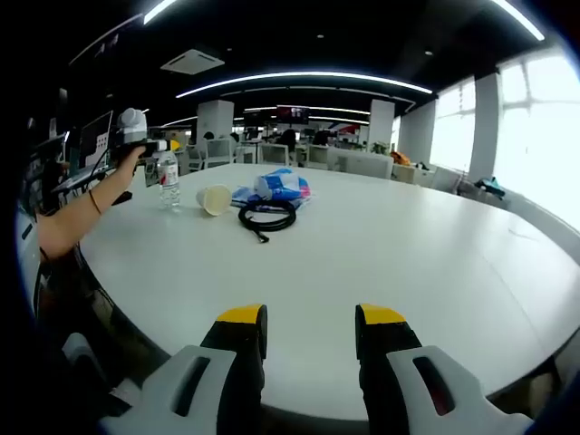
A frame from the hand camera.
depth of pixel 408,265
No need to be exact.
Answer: Around 293 millimetres
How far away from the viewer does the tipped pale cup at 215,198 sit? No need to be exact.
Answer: Around 423 millimetres
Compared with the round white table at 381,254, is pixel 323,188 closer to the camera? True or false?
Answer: False
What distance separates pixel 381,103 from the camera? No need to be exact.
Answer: Around 4484 millimetres
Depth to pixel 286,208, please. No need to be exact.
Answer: Around 461 millimetres
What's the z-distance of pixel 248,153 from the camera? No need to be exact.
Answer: Around 3630 millimetres
